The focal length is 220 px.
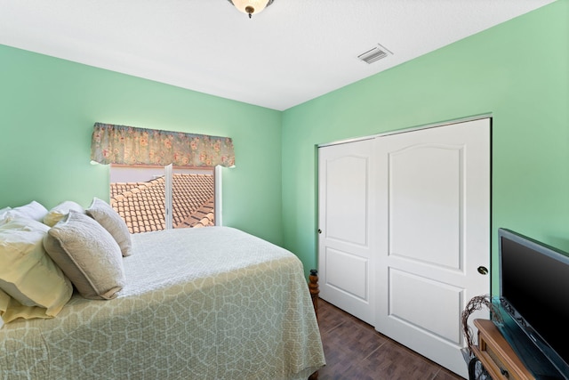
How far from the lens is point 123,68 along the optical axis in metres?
2.15

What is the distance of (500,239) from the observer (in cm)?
126

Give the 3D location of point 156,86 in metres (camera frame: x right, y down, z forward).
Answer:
(-1.42, -1.14, 2.41)

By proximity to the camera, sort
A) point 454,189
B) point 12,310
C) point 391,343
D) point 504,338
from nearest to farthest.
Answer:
point 12,310 < point 504,338 < point 454,189 < point 391,343

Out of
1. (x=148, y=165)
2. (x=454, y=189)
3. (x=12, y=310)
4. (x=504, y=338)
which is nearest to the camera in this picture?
(x=12, y=310)

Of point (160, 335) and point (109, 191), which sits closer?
point (160, 335)

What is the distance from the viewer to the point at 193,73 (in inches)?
87.9

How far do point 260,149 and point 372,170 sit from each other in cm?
163

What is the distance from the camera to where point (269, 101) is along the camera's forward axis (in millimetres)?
2984

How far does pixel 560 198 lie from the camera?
4.13 ft

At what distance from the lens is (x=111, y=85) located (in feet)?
7.16

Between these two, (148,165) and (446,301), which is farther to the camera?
(148,165)

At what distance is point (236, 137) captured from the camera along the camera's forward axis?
2.98m

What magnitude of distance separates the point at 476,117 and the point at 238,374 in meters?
2.34

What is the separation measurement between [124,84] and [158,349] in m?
2.44

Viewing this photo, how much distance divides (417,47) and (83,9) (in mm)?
2380

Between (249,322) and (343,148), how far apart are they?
6.53ft

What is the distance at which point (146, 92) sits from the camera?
236cm

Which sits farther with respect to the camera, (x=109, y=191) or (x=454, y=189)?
(x=109, y=191)

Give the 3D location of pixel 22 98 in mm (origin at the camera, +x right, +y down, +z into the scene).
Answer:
(-2214, -774, 1842)

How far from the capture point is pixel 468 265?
1.62 metres

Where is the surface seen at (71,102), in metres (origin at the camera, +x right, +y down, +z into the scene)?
(-1.97, -0.81, 2.02)

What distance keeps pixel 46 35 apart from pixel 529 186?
3.54 metres
